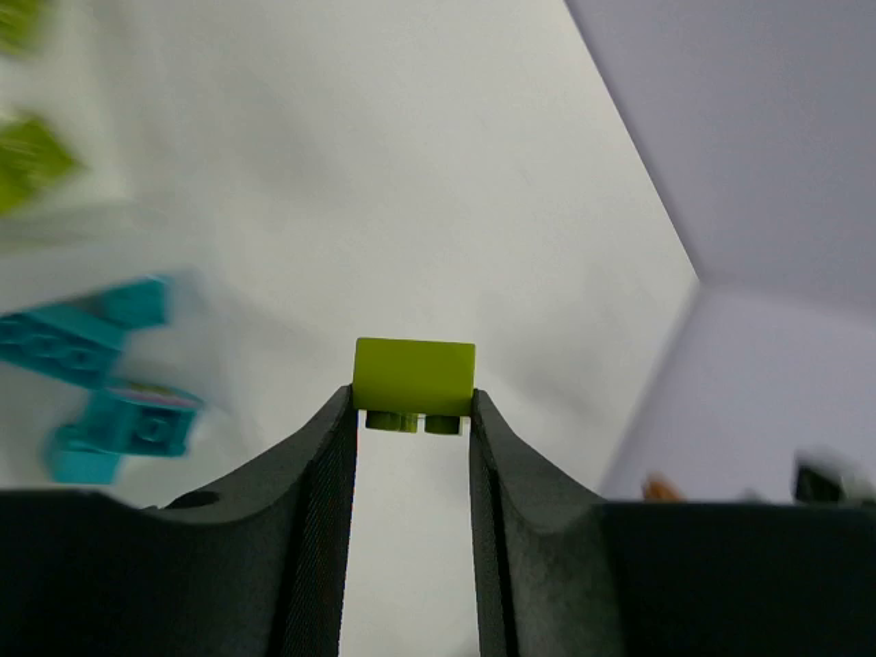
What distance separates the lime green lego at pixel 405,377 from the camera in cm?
Roughly 14.0 centimeters

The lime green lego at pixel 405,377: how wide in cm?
Roughly 1.9 centimeters

